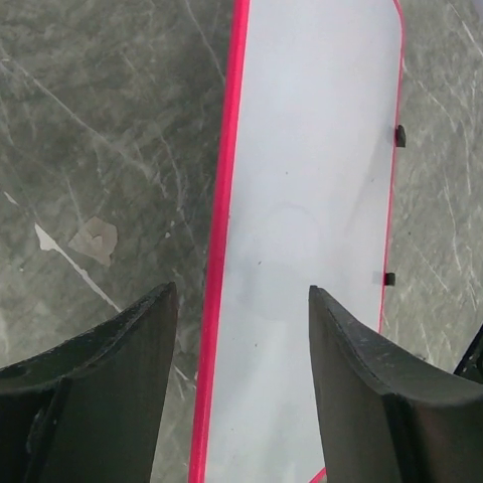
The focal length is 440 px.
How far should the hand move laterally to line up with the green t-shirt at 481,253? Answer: I'd need a view that shows the green t-shirt, and this one doesn't.
